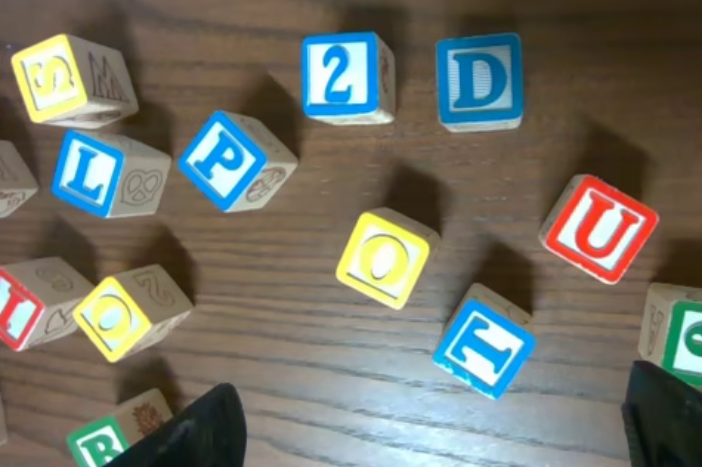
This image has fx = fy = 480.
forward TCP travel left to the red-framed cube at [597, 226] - 3.3 inches
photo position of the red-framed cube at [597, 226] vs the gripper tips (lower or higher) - higher
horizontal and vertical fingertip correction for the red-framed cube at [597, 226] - right 2.4 inches and up 0.2 inches
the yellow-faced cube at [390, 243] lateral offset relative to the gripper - left 0.5 inches
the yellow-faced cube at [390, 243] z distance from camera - 7.2 inches
